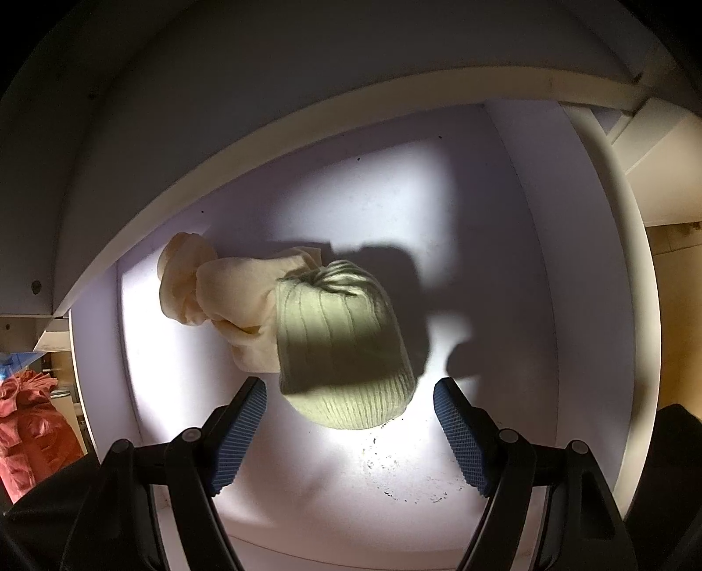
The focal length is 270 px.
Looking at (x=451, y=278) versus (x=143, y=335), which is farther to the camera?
(x=143, y=335)

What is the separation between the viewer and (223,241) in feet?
0.68

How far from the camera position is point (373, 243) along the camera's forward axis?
0.17 m

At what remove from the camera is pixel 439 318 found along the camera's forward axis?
16.0cm

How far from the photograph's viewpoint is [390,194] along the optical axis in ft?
0.55

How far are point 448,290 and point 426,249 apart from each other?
0.094 ft

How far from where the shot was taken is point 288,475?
0.19 metres

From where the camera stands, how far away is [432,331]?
0.529 ft

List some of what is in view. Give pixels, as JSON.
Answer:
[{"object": "green ribbed beanie", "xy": [342, 343]}, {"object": "white drawer", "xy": [504, 263]}]

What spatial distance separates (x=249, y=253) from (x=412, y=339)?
135 millimetres

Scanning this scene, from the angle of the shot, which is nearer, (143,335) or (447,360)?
(447,360)

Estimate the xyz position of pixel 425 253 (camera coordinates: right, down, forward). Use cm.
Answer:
(4.8, -3.3, 16.2)

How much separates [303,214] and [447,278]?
108 millimetres

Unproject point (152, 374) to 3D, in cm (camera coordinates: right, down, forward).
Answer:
(-22.7, 7.8, 24.6)

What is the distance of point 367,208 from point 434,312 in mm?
80

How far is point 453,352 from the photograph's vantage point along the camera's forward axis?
0.516ft

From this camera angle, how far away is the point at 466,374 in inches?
6.10
